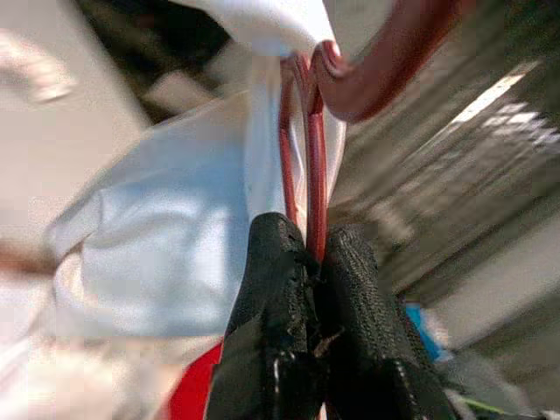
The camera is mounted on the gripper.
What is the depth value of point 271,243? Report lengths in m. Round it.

0.08 m.

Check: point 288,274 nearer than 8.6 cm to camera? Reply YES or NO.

YES.

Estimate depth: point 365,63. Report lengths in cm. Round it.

7 cm.

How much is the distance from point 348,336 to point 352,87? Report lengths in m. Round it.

0.05 m.

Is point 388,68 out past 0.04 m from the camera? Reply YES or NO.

YES.

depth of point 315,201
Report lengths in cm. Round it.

9 cm.

